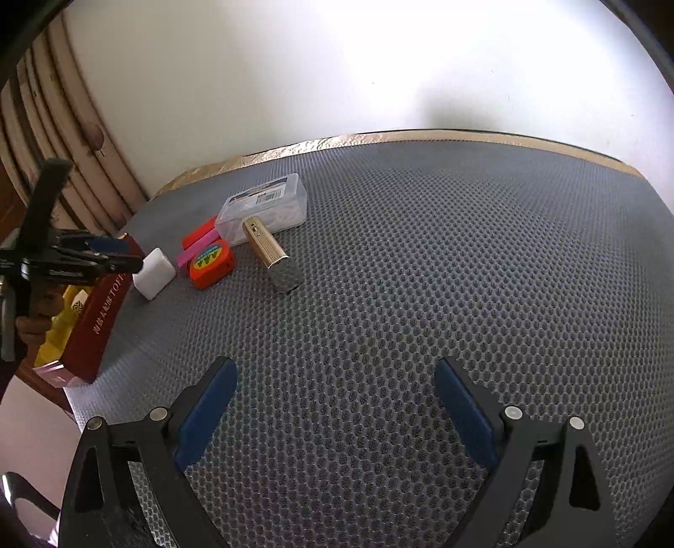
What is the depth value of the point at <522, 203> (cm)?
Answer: 18.6 cm.
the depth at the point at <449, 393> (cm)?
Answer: 9.5 cm.
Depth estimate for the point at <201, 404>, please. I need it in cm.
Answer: 7.6 cm.
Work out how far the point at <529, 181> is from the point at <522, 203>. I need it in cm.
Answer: 5.2 cm.
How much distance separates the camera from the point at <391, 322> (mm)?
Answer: 153 mm.
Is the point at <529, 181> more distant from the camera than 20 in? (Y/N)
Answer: N.
